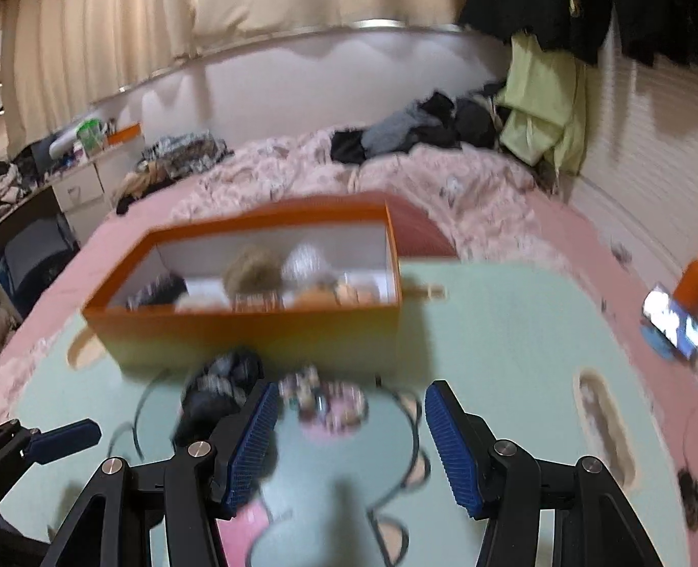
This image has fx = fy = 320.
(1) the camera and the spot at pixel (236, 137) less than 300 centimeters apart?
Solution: yes
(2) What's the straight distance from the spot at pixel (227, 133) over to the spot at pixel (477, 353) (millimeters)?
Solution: The distance is about 1507 millimeters.
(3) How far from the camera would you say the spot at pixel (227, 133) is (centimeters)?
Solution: Its depth is about 131.1 centimeters.
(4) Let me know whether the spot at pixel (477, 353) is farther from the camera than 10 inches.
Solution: no
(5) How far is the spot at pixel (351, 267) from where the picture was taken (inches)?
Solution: Somewhere near 11.5 inches.
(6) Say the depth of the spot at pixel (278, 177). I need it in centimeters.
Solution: I'd estimate 76.1 centimeters.
